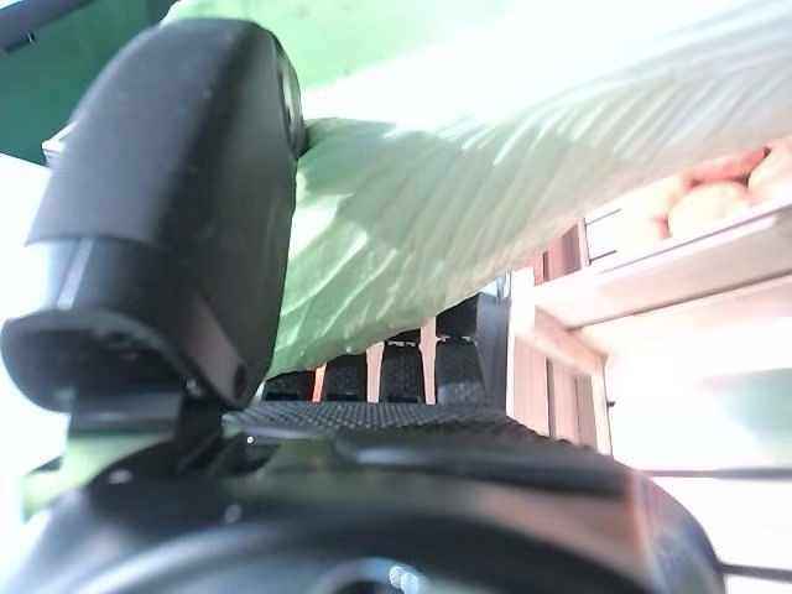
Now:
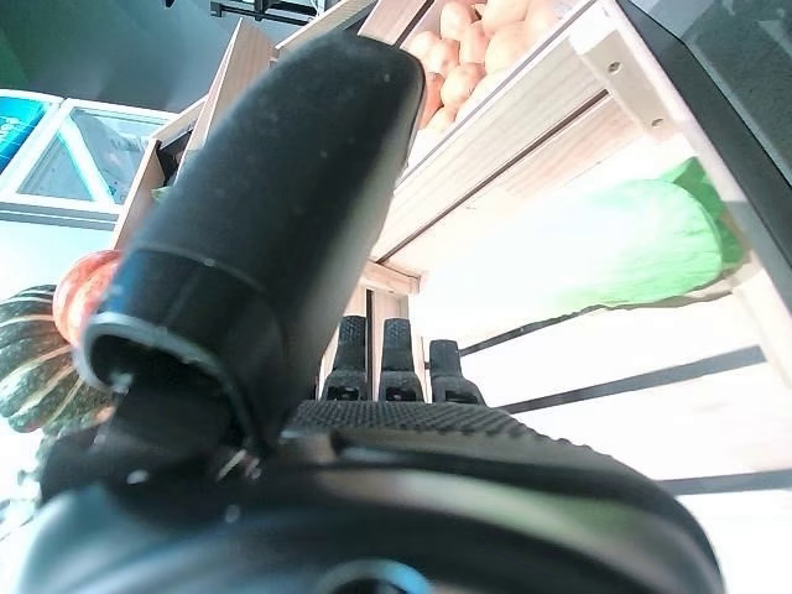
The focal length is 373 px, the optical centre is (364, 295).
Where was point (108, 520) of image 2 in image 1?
on the gripper
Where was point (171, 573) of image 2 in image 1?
on the gripper
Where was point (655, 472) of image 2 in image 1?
out of view
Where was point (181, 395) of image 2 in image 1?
on the gripper
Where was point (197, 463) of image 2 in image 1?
on the gripper
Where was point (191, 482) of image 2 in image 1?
on the gripper
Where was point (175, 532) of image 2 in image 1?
on the gripper
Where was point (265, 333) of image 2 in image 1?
on the gripper
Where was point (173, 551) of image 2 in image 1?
on the gripper
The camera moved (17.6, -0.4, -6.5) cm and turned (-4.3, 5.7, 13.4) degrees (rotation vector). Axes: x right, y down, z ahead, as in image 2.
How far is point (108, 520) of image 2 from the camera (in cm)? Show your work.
Same point in image 1: it moves with the camera, so can't triangulate
Depth by eye ≈ 4.4 cm
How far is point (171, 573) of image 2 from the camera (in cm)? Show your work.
Same point in image 1: it moves with the camera, so can't triangulate
Depth by eye ≈ 4.1 cm
